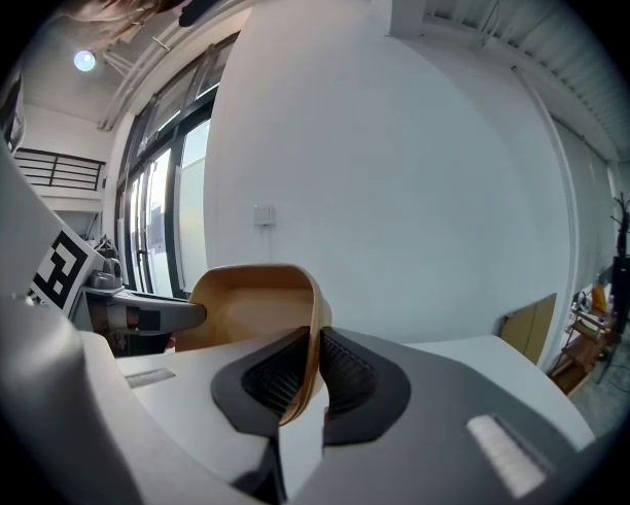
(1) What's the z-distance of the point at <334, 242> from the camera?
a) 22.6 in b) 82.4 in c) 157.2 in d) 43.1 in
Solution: a
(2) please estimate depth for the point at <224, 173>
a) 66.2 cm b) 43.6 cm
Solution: a
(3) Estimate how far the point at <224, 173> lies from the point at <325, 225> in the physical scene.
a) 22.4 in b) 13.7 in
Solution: a
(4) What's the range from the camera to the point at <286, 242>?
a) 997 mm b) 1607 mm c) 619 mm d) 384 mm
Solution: c
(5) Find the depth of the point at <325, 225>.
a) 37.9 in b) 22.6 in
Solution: b
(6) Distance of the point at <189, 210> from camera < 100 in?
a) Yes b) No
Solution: a
